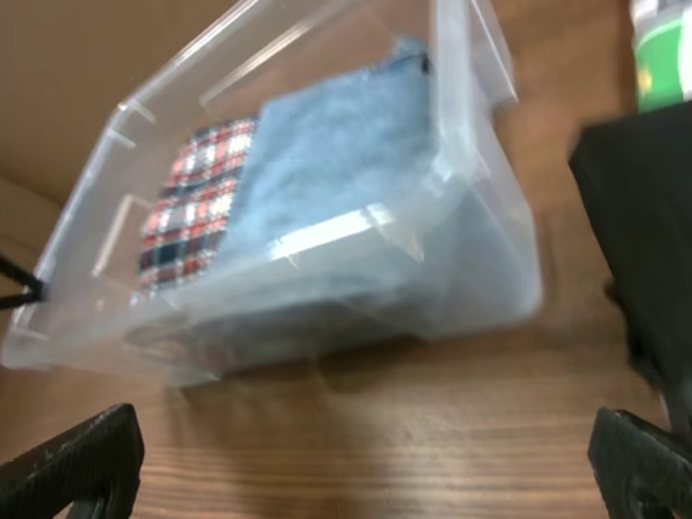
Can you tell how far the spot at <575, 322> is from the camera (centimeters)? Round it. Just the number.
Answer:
23
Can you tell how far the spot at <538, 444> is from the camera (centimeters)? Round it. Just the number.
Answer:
22
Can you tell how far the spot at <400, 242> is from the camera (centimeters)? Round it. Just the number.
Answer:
18
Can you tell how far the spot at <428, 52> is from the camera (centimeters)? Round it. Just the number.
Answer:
33
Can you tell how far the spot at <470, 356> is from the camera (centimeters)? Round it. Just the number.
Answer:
26
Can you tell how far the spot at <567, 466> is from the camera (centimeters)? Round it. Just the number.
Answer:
21
